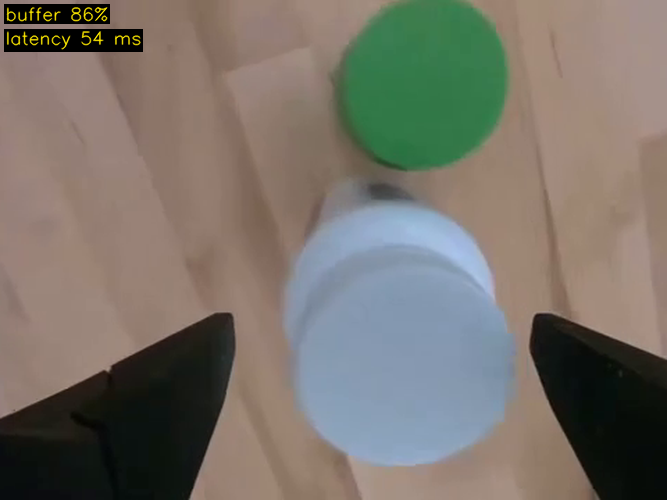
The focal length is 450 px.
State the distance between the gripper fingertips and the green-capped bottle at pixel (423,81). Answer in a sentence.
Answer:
The fingertips are 62 mm from the green-capped bottle at pixel (423,81).
